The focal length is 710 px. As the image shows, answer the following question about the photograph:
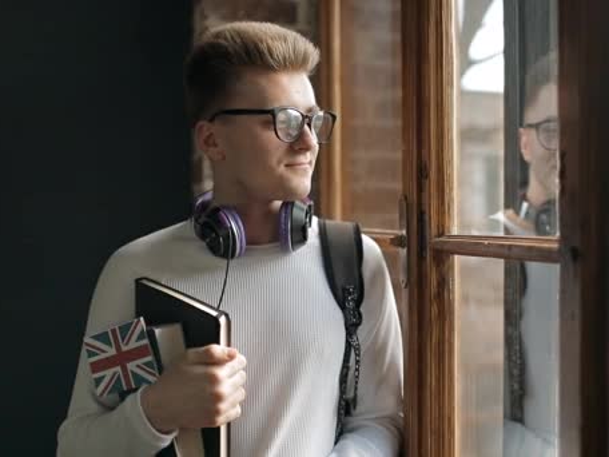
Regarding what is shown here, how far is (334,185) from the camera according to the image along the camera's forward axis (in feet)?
5.26

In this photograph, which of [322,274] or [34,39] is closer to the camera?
[322,274]

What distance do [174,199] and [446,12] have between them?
3.60 feet

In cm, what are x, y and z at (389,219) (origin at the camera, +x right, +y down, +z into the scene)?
(17, -2, 140)

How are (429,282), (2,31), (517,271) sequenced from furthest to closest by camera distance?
(2,31) > (429,282) > (517,271)

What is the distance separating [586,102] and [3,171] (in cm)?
153

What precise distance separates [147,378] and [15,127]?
112 cm

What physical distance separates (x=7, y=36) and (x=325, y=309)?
123 cm

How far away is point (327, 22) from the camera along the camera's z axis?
5.41ft

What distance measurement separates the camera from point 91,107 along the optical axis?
73.0 inches

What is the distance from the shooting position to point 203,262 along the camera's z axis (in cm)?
102

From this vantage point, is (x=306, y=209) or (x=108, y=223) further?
(x=108, y=223)

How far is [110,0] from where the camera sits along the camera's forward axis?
1860 mm

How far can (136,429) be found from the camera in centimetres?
89

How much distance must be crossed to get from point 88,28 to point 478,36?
47.4 inches

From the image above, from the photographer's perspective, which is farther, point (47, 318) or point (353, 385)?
point (47, 318)

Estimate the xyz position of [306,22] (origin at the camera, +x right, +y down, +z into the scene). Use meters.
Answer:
(0.01, -0.49, 1.72)

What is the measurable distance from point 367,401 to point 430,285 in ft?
0.65

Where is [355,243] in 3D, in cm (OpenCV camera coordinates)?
(8, 2, 105)

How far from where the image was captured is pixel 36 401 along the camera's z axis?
1.84 metres

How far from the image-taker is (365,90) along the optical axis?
1.50 meters

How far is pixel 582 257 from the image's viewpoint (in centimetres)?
65

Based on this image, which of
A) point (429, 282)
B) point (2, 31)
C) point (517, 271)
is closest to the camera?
point (517, 271)
